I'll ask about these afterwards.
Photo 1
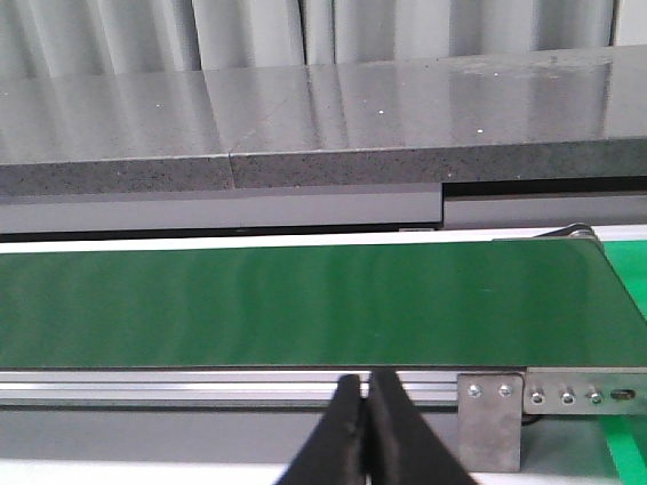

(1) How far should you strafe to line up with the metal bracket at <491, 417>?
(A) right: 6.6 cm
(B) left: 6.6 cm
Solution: A
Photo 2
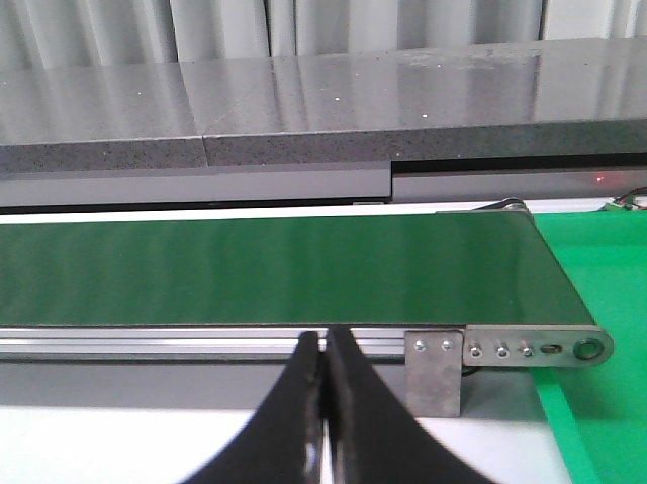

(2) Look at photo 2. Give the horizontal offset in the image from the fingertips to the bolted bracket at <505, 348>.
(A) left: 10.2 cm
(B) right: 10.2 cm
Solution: B
